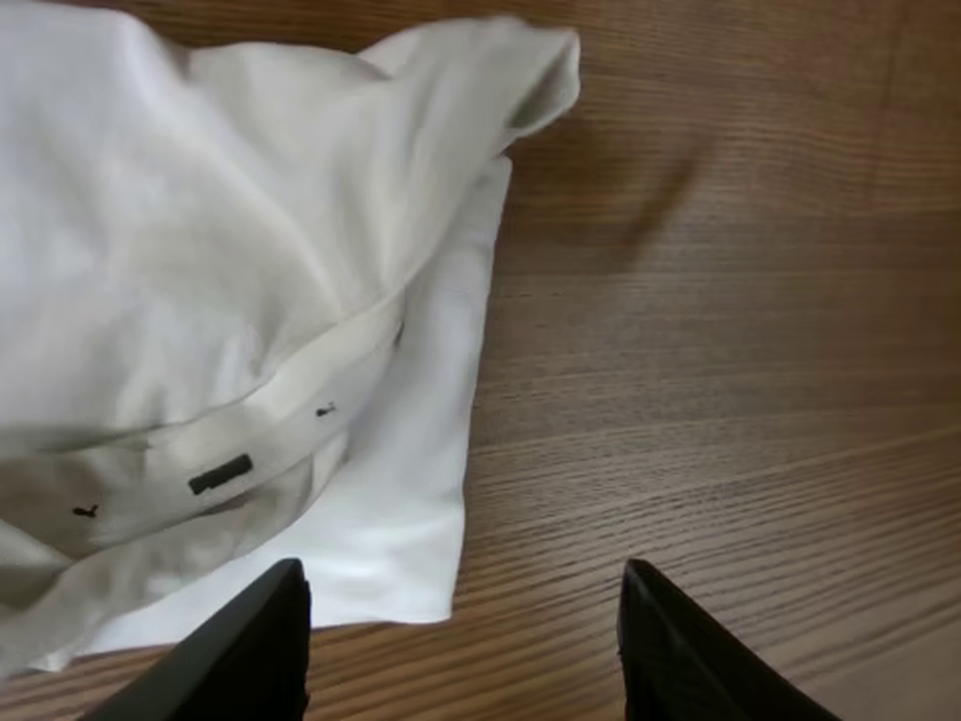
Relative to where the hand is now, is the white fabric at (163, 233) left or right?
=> Left
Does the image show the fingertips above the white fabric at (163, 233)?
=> No
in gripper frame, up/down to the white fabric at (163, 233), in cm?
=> 2.6 centimetres up
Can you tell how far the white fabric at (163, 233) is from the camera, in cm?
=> Approx. 17.6 centimetres
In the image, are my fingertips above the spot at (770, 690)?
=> Yes
